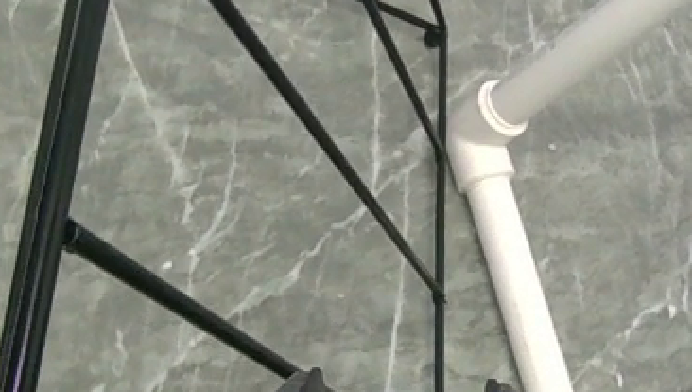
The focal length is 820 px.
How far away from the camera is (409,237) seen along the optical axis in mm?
443

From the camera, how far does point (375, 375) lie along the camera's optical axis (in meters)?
0.40

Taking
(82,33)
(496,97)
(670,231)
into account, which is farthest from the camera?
(670,231)

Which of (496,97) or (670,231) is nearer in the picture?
(496,97)

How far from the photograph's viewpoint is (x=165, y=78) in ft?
1.37

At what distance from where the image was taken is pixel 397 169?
45.8 centimetres

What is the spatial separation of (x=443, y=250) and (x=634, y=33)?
147 millimetres

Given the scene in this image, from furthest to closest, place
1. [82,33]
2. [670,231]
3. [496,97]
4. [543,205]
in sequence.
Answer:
[670,231] > [543,205] > [496,97] > [82,33]

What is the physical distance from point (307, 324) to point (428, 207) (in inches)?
4.14

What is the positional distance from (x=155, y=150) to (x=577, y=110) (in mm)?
287

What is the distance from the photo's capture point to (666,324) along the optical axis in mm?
507

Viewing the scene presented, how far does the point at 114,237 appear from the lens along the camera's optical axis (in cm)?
37.3

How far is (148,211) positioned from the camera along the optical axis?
0.39 meters

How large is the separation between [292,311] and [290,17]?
0.545 ft

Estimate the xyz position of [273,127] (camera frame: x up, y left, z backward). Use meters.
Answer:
(0.033, 0.036, -0.432)

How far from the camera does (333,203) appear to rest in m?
0.43

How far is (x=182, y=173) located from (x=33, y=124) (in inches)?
2.59

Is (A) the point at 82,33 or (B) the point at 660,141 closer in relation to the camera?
(A) the point at 82,33

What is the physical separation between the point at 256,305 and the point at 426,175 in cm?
13.3

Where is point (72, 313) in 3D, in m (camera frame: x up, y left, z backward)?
(-0.050, 0.113, -0.352)

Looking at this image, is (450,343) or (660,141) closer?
(450,343)

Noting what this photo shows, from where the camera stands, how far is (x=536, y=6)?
56.6cm

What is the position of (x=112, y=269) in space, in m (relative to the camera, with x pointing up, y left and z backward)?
(-0.015, 0.045, -0.165)
